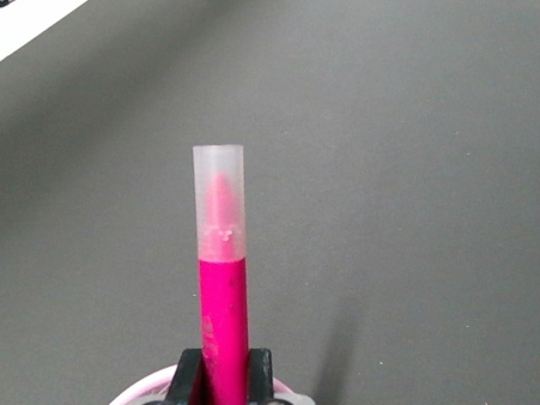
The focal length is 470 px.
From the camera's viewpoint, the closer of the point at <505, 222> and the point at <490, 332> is the point at <490, 332>.
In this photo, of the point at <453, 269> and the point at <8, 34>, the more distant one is the point at <8, 34>.
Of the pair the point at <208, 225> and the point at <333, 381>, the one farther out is the point at <333, 381>.
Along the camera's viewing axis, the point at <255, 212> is 0.354 meters out.
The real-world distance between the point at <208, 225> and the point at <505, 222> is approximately 0.279 meters.
